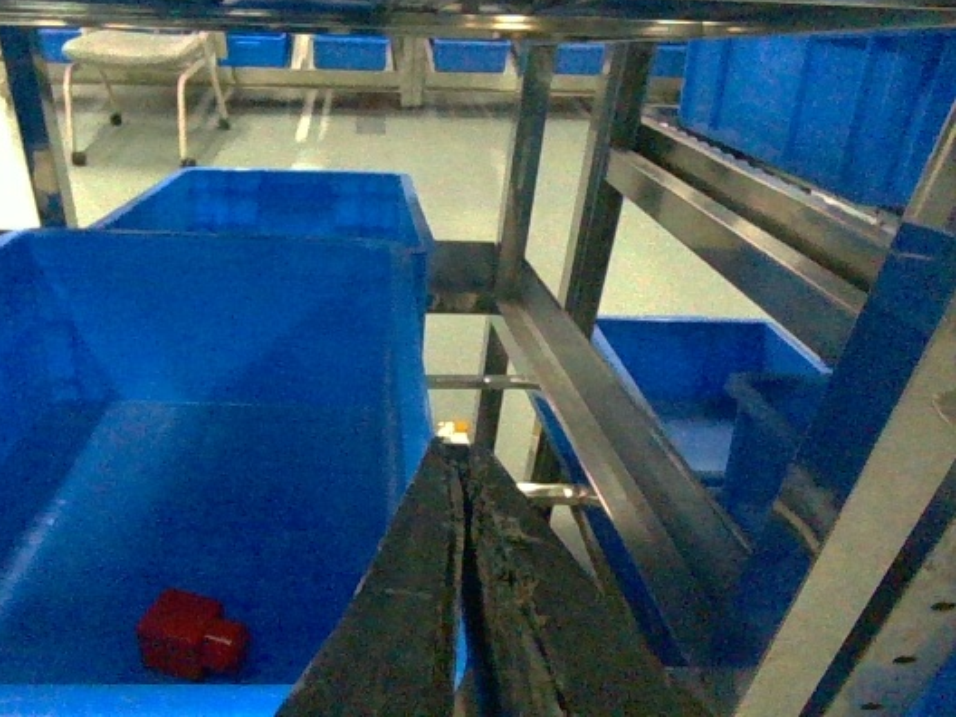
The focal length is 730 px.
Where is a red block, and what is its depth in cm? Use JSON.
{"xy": [185, 634], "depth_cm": 39.2}
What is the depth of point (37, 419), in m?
0.61
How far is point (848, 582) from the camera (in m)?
0.36
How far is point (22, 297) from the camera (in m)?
0.58
